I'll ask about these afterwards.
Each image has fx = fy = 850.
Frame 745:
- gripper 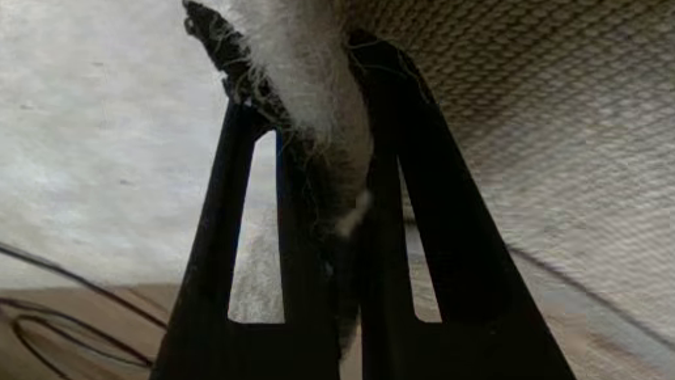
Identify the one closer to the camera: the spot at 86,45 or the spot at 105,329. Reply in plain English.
That's the spot at 86,45.
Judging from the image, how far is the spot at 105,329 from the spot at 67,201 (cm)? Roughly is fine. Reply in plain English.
My estimate is 32 centimetres.
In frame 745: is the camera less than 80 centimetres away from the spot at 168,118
Yes.
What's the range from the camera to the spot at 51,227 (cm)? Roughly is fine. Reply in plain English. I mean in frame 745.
Roughly 69 centimetres.
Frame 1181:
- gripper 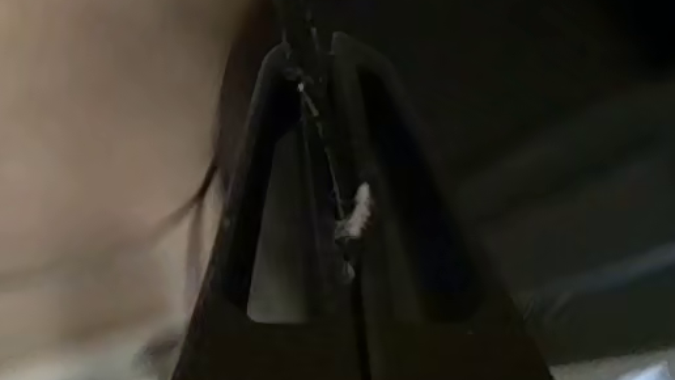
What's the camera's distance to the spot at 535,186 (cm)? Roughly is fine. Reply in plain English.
It's 29 centimetres away.
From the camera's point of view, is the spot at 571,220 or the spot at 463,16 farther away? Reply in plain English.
The spot at 463,16 lies farther out.
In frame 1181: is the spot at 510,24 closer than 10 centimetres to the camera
No.
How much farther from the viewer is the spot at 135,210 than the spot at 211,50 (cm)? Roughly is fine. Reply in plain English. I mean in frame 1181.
23 centimetres farther.
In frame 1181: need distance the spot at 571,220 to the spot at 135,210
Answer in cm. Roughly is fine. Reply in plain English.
~55 centimetres
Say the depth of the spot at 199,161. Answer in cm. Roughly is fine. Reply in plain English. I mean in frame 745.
51 centimetres.
